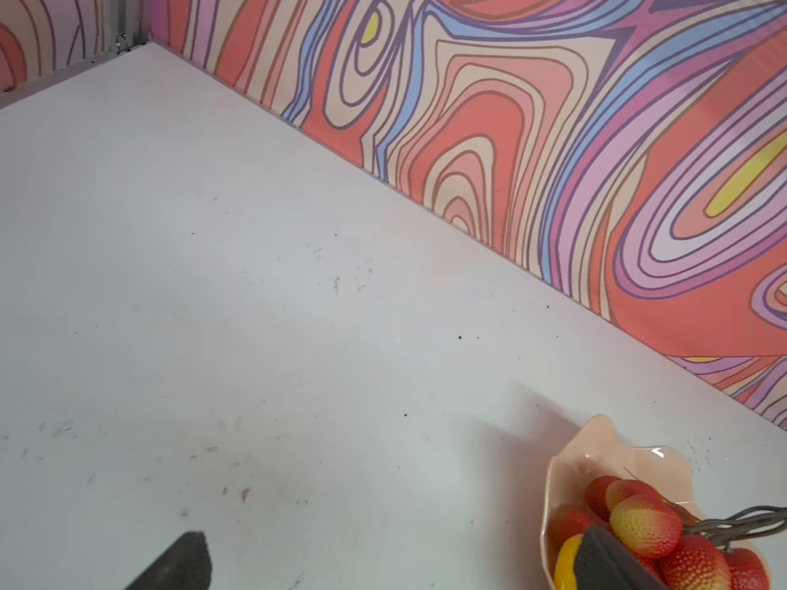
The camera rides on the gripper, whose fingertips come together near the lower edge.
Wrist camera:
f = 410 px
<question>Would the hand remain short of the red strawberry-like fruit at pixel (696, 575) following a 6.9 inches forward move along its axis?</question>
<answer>no</answer>
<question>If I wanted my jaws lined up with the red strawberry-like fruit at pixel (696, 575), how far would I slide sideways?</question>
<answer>19.5 centimeters right</answer>
